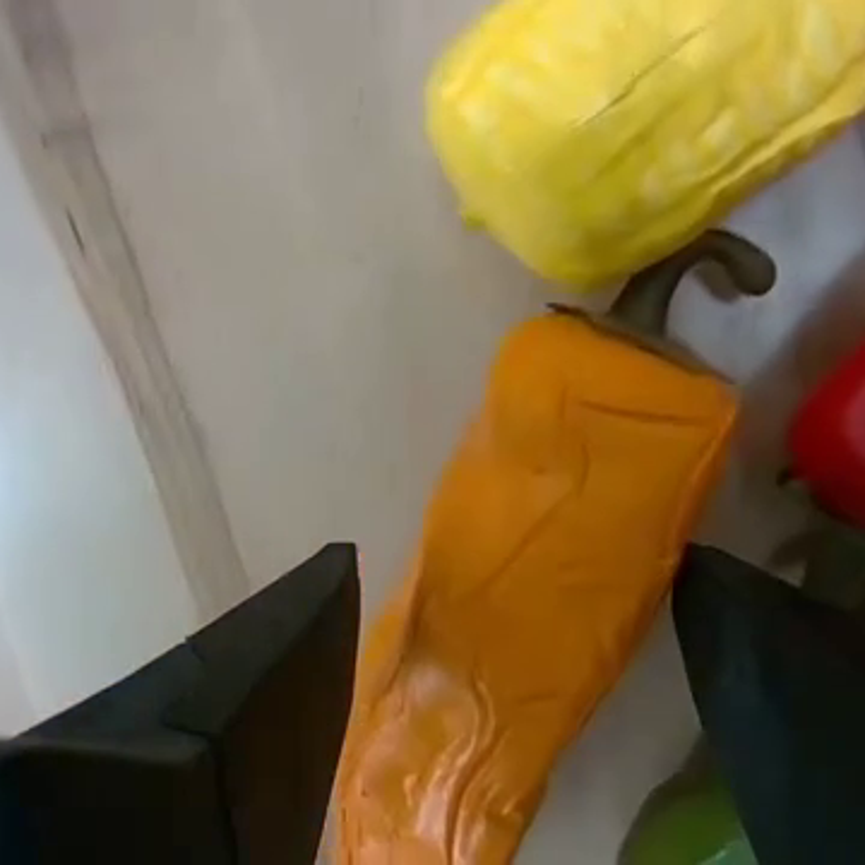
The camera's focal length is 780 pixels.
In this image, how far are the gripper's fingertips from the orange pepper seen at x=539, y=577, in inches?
0.2 in
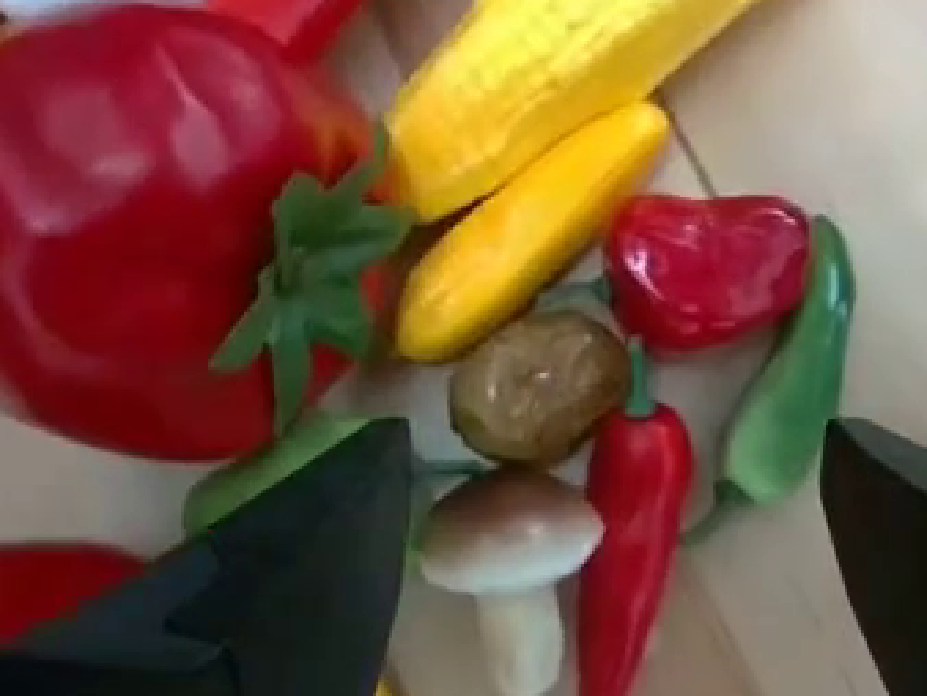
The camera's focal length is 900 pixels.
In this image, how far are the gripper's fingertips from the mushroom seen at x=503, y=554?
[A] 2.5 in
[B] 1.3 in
B
